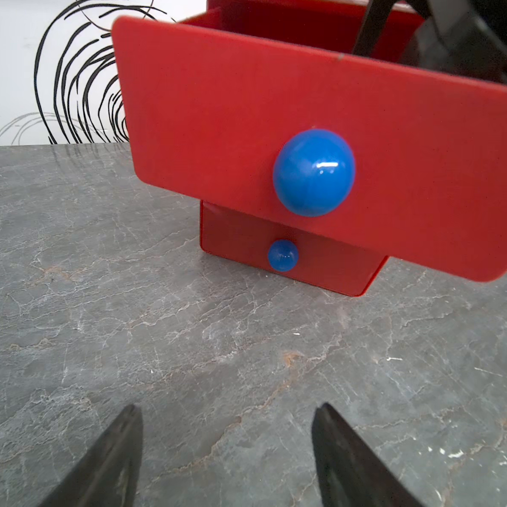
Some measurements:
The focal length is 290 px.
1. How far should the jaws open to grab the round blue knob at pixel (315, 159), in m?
0.029 m
